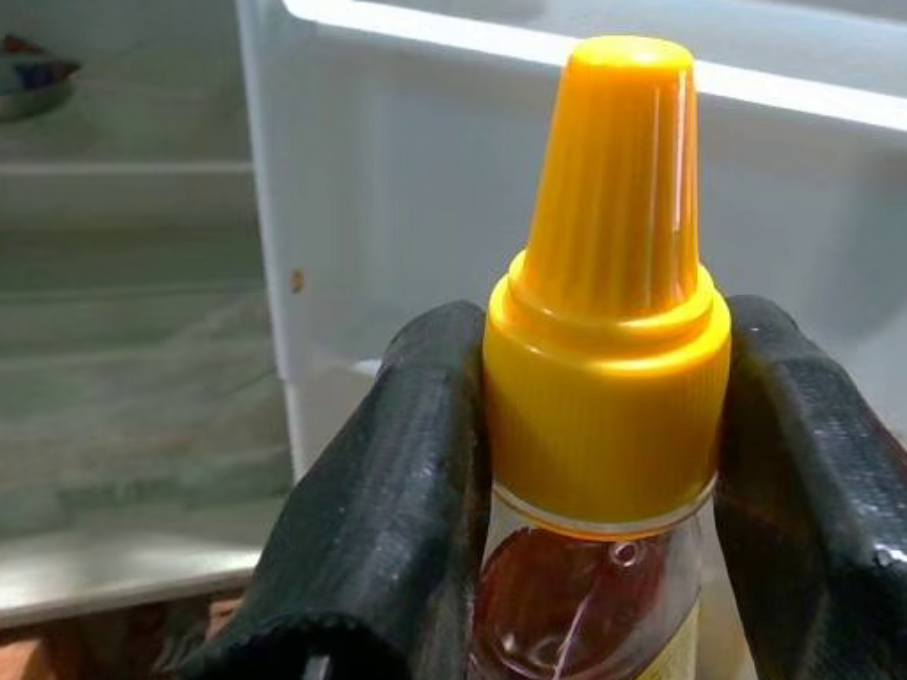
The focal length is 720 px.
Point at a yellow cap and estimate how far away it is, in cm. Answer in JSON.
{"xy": [606, 352], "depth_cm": 7.1}
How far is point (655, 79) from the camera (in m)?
0.065
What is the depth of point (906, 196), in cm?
34.8
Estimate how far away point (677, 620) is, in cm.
9.2
